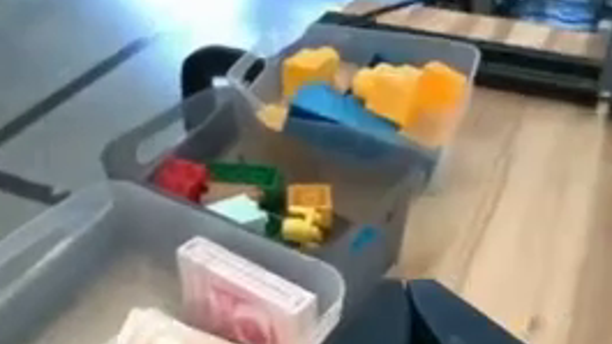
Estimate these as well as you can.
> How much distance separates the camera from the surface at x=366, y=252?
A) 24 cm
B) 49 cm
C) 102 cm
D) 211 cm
B
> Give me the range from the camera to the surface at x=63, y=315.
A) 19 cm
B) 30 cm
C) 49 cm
C
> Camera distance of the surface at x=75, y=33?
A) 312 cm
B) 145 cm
A
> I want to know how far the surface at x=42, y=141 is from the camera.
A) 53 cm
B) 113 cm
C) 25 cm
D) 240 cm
D
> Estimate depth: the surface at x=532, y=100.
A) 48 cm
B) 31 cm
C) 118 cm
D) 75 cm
D
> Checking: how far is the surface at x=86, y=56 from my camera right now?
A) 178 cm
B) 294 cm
B
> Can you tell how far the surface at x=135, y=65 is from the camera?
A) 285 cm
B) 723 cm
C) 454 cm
A
